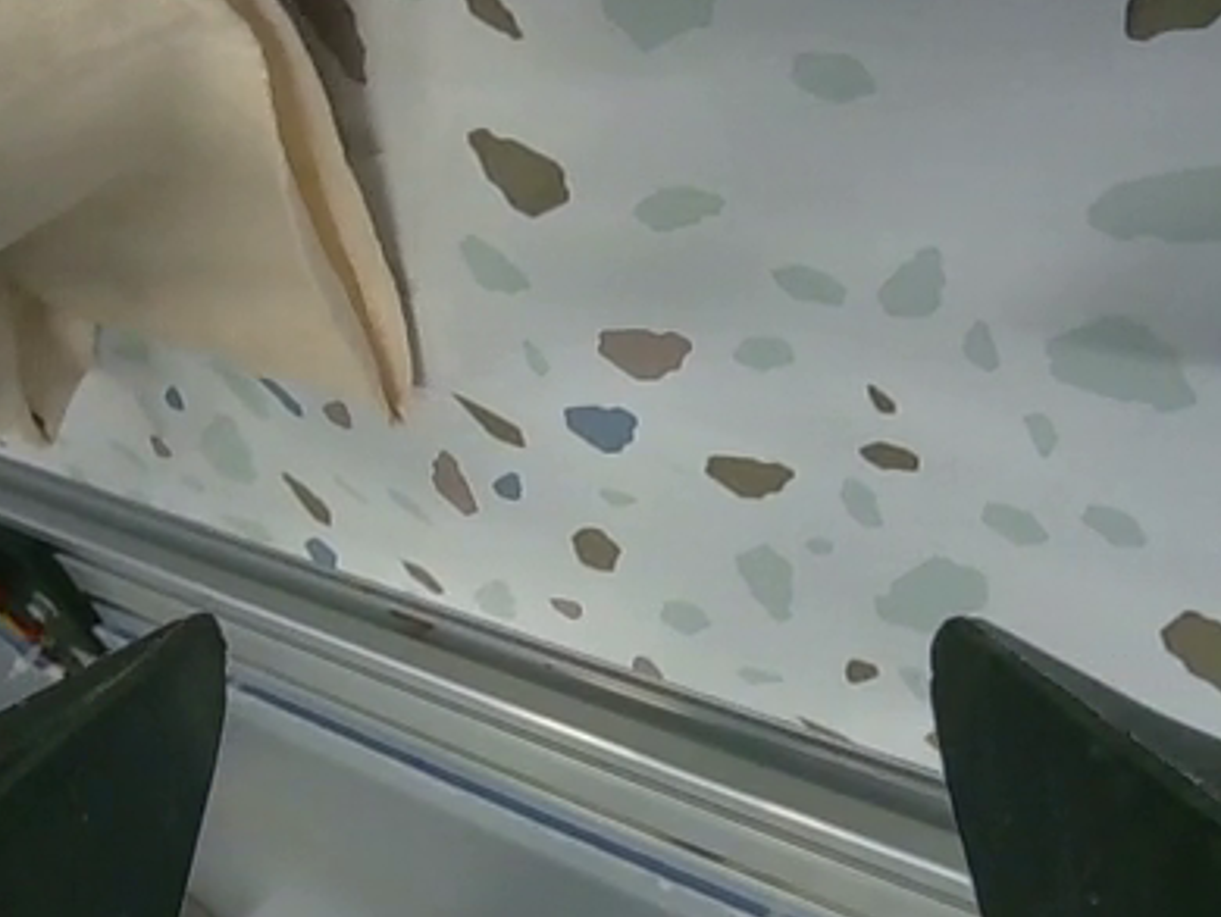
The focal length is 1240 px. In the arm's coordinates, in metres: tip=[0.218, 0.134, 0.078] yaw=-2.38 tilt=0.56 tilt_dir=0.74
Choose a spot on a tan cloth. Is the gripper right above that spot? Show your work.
Tan cloth: at (86, 148)
Spot straight below the gripper: (834, 303)
Error right in the picture ≈ -0.126 m
Error up in the picture ≈ 0.003 m
Picture right, in the arm's axes = (cos(yaw), sin(yaw)) = (cos(-2.38), sin(-2.38)) = (-0.724, -0.690)
Picture up, in the arm's axes = (-sin(yaw), cos(yaw)) = (0.690, -0.724)
Move = error right × picture right + error up × picture up = -0.126 × (-0.724, -0.690) + 0.003 × (0.690, -0.724) = (0.093, 0.085) m
New position = tip + move = (0.218, 0.134) + (0.093, 0.085) = (0.311, 0.219) m
Length of the move = √(0.093² + 0.085²) = 0.126 m
Lined up (within 0.02 m)? 0.126 ≥ 0.02, so no
